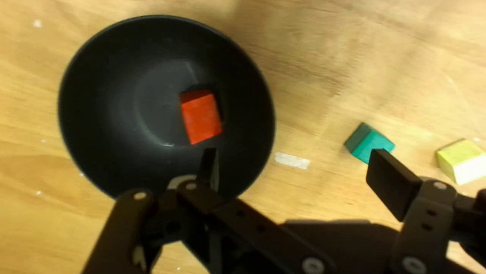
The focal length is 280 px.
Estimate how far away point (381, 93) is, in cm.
28.3
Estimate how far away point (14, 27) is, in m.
0.26
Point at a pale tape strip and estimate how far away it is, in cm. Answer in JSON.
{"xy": [292, 160], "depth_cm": 31.4}
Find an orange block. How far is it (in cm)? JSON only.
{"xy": [202, 119], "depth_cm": 26.4}
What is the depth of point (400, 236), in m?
0.08
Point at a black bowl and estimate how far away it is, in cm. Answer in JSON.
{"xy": [95, 110], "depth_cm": 25.6}
